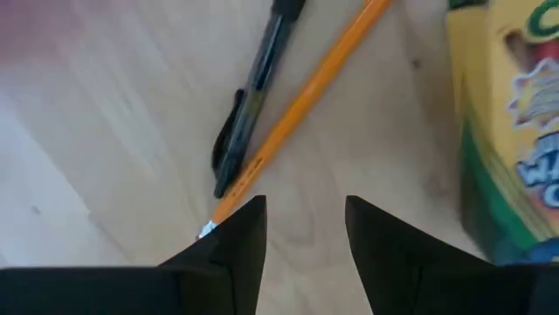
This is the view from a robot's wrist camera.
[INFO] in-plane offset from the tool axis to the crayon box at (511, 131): 6.6 cm to the right / 3.3 cm up
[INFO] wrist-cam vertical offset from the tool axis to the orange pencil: 3.1 cm up
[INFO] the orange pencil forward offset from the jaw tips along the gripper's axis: 3.0 cm
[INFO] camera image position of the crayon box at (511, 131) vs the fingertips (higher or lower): higher
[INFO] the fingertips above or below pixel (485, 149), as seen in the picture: below
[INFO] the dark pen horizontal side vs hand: left
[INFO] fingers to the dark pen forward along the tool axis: 3.3 cm
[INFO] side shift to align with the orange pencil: 0.3 cm to the left
